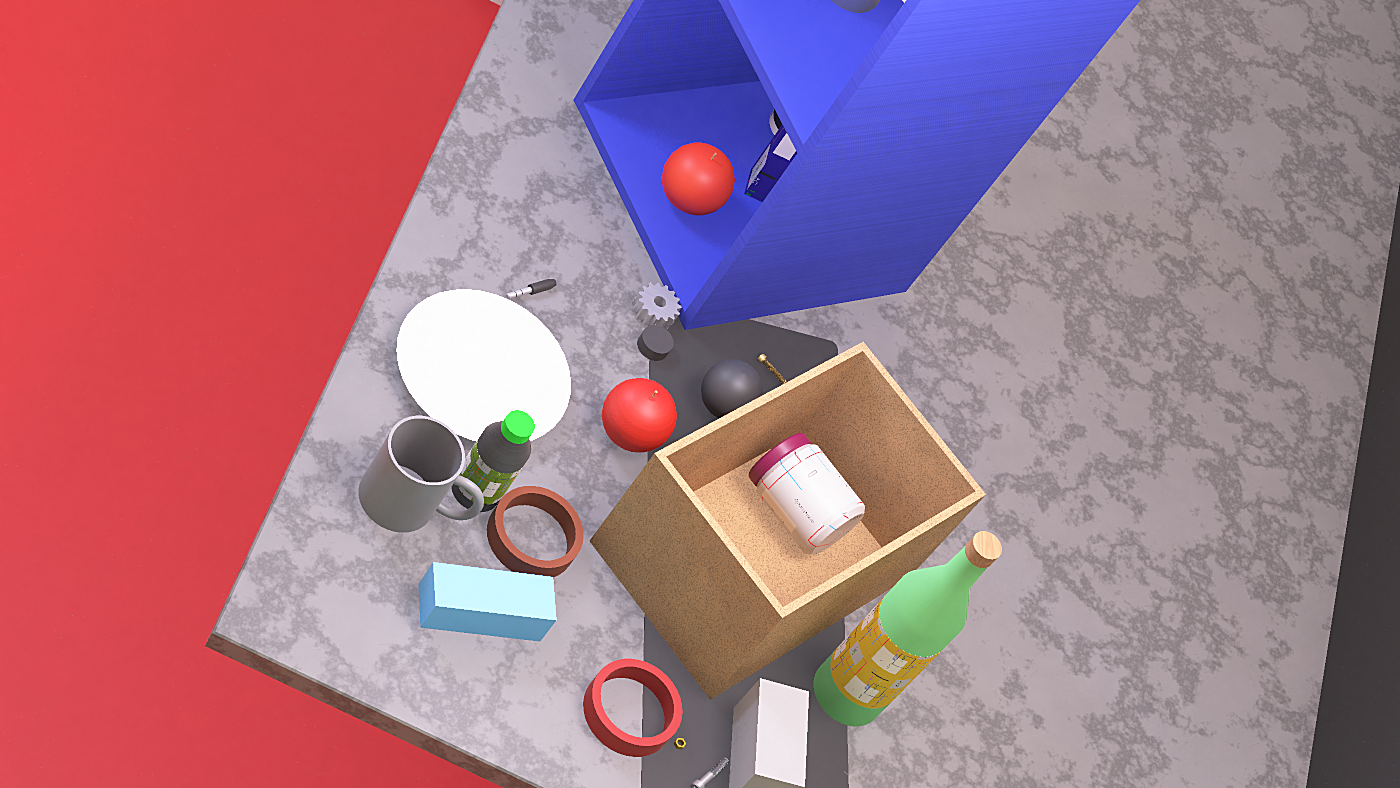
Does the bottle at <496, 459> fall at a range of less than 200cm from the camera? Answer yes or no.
no

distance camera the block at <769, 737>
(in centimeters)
287cm

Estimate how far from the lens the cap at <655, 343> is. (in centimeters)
315cm

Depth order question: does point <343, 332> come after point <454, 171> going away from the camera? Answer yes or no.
yes

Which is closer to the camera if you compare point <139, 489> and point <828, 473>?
point <828, 473>

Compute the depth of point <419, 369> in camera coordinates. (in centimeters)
301cm

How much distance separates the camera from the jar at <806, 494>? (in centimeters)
304cm

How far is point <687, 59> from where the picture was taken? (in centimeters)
331cm

